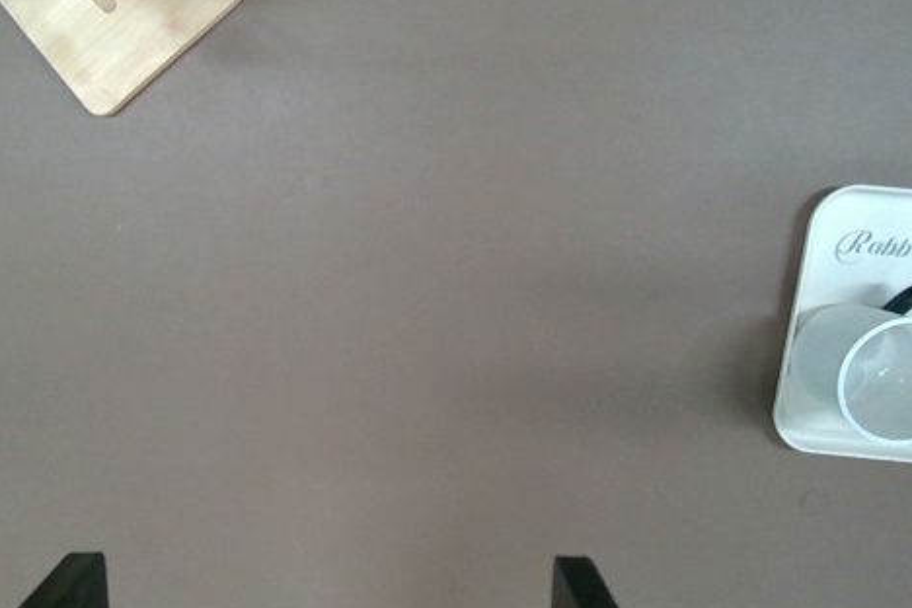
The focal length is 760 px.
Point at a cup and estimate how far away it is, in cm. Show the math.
Position in the image: (897, 371)
Opposite edges: (872, 307), (906, 445)
Size in the image = √((906 - 872)² + (445 - 307)²) = 142 px
Real size ≈ 10.3 cm
Depth = focal length · real size / size in the image = 760 · 10.3 / 142 = 55.1 cm
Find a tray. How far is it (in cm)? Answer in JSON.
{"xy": [879, 240], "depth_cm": 60.3}
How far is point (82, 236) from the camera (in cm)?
64.1
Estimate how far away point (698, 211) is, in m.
0.61
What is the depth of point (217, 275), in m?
0.64
